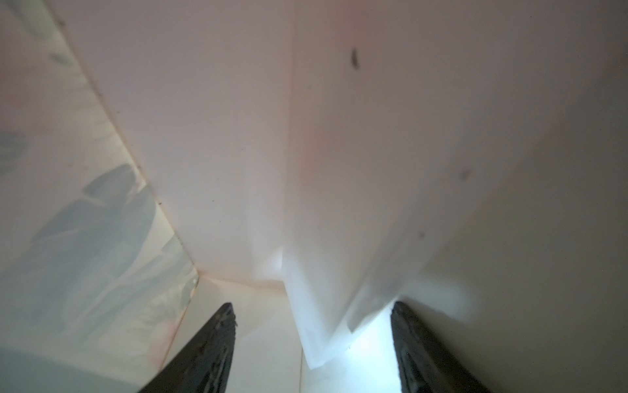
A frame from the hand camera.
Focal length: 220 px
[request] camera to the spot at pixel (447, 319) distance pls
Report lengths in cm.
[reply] 7.5 cm
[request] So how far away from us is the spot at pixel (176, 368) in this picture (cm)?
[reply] 6.3 cm
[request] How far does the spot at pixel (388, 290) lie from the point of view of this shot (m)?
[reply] 0.097 m
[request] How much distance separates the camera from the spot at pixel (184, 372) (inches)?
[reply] 2.4 in
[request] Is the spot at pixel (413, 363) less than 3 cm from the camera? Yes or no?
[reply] no
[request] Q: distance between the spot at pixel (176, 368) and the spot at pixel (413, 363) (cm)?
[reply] 7.8 cm
